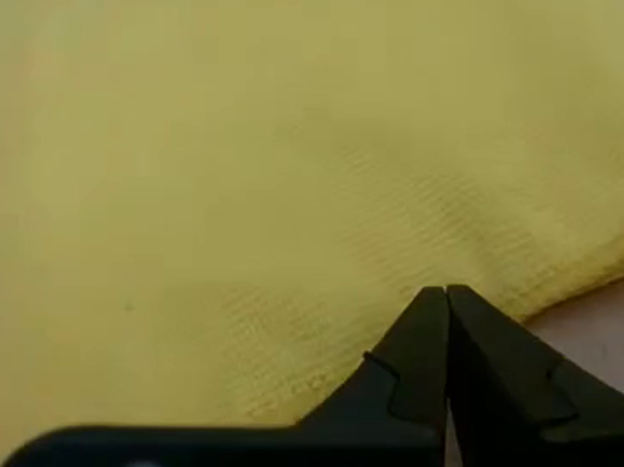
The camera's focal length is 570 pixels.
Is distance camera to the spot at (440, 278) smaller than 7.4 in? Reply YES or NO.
YES

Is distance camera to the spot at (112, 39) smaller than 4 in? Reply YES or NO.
NO

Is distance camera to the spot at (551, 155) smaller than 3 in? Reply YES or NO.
NO

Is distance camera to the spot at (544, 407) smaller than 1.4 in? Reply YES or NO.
NO

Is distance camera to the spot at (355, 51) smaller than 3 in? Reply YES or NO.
NO

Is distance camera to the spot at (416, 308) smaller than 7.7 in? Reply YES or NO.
YES

